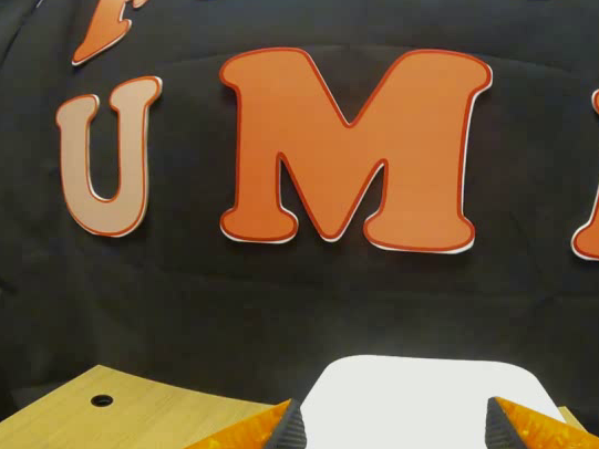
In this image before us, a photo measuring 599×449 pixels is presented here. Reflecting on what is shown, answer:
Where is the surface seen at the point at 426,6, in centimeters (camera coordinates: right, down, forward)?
(13.2, -31.6, 34.4)

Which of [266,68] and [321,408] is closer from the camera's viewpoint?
[321,408]

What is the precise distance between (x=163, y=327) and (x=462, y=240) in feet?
1.626

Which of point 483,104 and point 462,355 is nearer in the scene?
point 483,104

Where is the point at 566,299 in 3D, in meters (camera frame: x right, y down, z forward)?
(0.359, 0.112, 0.374)

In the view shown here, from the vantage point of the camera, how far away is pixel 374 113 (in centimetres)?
37.8

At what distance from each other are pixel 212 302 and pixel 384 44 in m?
0.456

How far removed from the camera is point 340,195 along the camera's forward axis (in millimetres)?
408

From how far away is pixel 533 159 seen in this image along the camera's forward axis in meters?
0.348

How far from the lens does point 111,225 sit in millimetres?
526

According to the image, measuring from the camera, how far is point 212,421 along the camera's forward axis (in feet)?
1.697

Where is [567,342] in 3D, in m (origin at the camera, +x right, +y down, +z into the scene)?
(0.388, 0.196, 0.387)

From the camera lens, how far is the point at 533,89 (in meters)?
0.329

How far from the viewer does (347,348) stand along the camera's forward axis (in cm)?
47.4

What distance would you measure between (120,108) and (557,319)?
738mm

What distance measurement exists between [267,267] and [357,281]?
0.120m

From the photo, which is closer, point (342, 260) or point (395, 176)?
point (395, 176)

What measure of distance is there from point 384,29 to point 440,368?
1.404ft

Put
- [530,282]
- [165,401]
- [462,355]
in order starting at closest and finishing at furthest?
[530,282] < [462,355] < [165,401]

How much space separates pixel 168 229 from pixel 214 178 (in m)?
0.114

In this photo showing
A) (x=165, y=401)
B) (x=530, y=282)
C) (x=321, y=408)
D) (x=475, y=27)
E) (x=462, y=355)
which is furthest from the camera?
(x=165, y=401)

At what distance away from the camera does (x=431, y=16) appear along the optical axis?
0.345 metres

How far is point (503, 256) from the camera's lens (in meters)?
0.383
